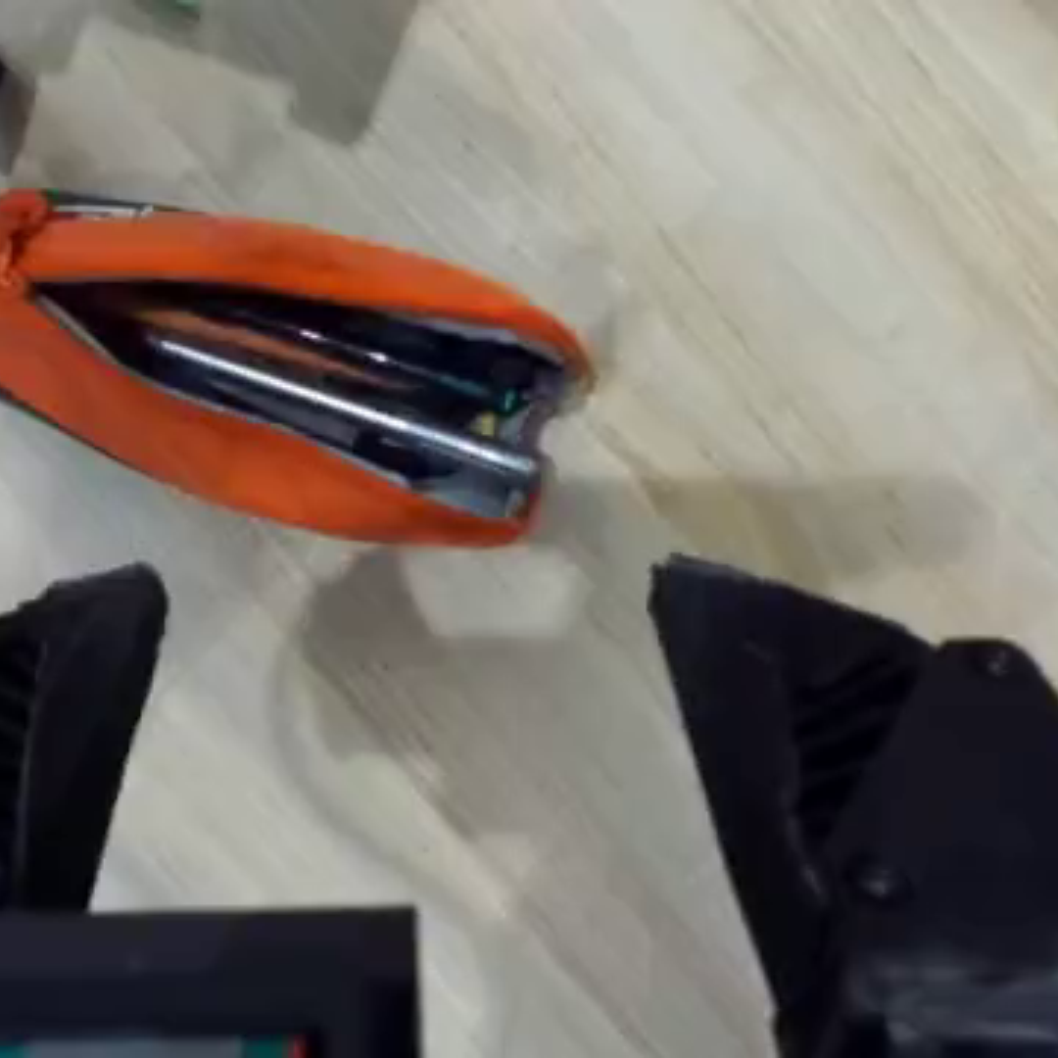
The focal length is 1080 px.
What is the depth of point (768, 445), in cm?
38.7
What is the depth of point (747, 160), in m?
0.38
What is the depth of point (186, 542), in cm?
40.8
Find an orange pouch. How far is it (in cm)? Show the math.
Pixel: (307, 371)
Opposite edges: (192, 491), (258, 222)
Apparent span = √((258 − 192)² + (491 − 222)²) = 277 px
Actual span ≈ 8.5 cm
Depth = focal length × actual span / apparent span = 1080 × 8.5 / 277 = 33.1 cm
